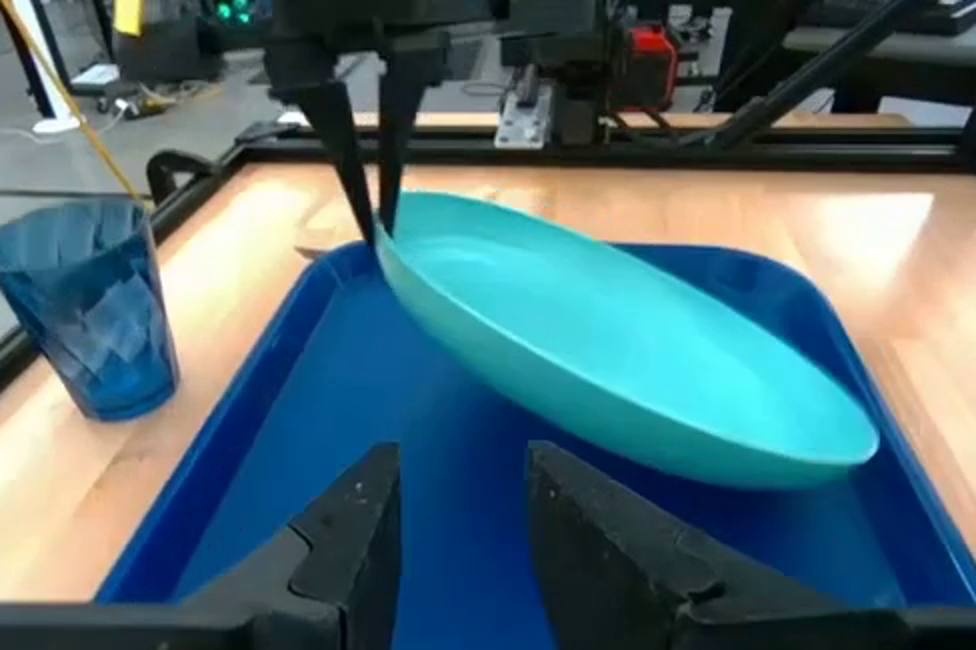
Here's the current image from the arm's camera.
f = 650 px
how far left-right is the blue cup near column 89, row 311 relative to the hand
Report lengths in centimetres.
18.2 centimetres to the left
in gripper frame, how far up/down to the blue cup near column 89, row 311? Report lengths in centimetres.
3.5 centimetres down
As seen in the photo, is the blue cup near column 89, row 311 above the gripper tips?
yes
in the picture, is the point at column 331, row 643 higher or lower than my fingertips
lower
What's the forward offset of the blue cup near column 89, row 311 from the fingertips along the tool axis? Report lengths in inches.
about 9.5 inches
